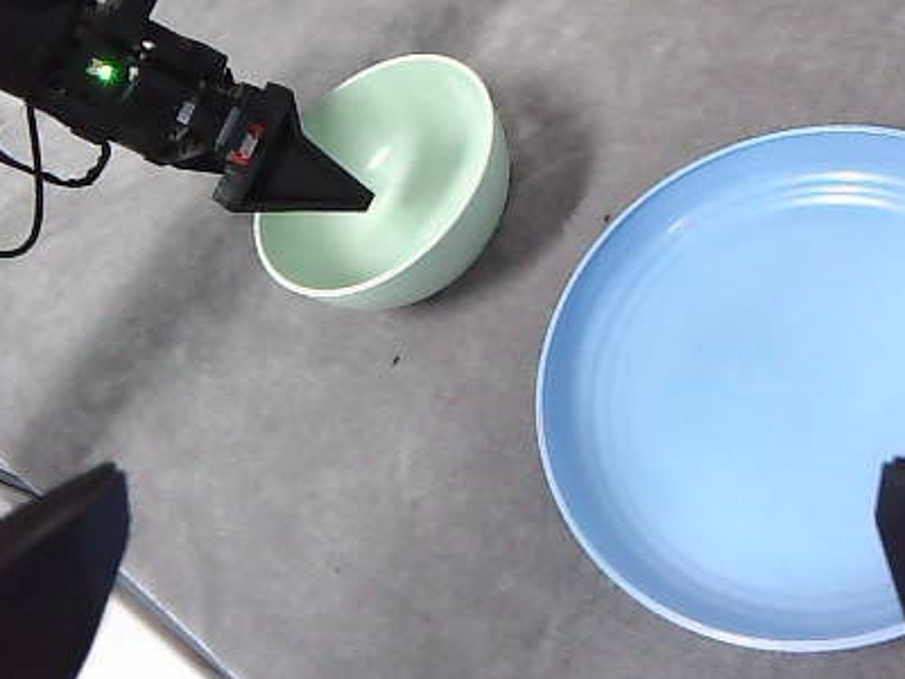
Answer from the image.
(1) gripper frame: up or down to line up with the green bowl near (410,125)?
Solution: Move the gripper down.
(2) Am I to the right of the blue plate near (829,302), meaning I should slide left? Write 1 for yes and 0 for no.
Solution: 0
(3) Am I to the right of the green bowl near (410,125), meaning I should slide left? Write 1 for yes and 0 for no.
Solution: 1
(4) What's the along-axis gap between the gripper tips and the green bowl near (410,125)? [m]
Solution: Looks like 0.419 m.
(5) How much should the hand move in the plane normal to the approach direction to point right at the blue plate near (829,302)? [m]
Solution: Go 0.124 m right and 0.087 m down.
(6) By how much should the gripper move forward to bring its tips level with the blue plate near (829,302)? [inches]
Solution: That'd be 9.8 in.
